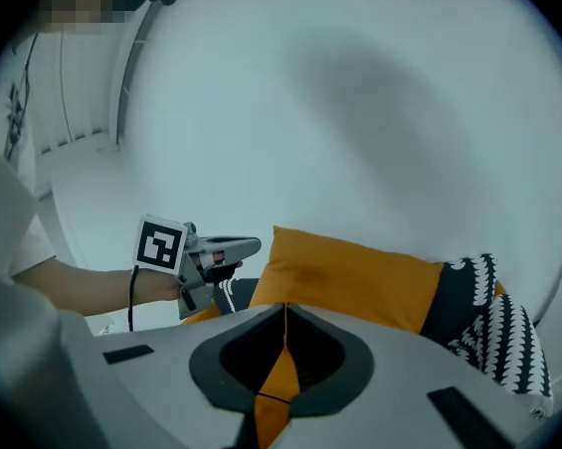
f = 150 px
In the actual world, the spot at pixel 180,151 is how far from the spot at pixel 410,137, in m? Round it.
approx 1.00 metres
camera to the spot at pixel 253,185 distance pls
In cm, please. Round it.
55 centimetres.
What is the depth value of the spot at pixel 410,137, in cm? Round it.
The spot at pixel 410,137 sits about 25 centimetres away.
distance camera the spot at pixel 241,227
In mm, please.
I'd estimate 694 millimetres.
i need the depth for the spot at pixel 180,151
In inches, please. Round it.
28 inches, roughly.
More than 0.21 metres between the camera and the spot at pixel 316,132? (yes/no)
Yes.
